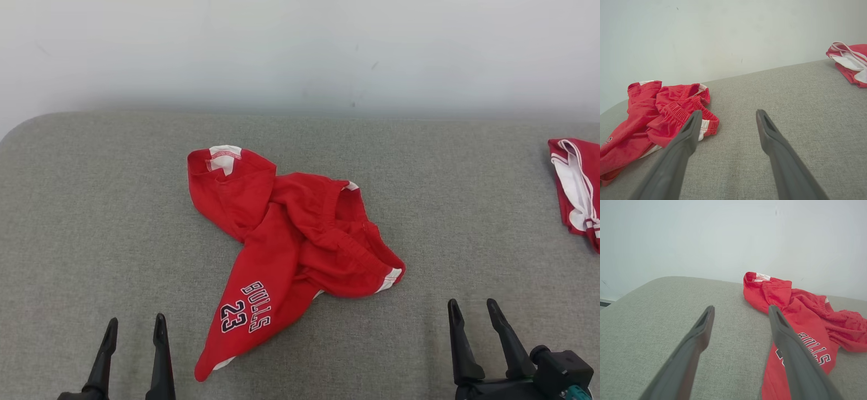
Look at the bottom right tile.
Input: From this vantage point, how far off is pixel <696, 356> in cm? Answer in a sentence.
Output: From where the picture was taken, pixel <696, 356> is about 7.3 centimetres away.
Input: Tell me the distance from the viewpoint to the garment at <809, 325>. Use cm. Answer in a sentence.
Output: The garment at <809, 325> appears at a camera distance of 23.2 centimetres.
Input: how far away is the garment at <809, 325> from pixel <624, 313>
Use cm. Answer in a sentence.
Output: As the crow flies, pixel <624, 313> to the garment at <809, 325> is 39.1 centimetres.
Input: So how far away from us is pixel <716, 383> in this picture in cm? Tell me briefly.
Output: Looking through the camera, pixel <716, 383> is about 18.7 centimetres away.
Input: What's the distance between pixel <609, 308> and pixel <736, 249> in cm? Tell me briefly.
Output: As the crow flies, pixel <609, 308> to pixel <736, 249> is 49.6 centimetres.
Input: How far is pixel <624, 313> from me, looking through this camera in cm? Tell me briefly.
Output: The picture puts pixel <624, 313> at a depth of 30.5 centimetres.
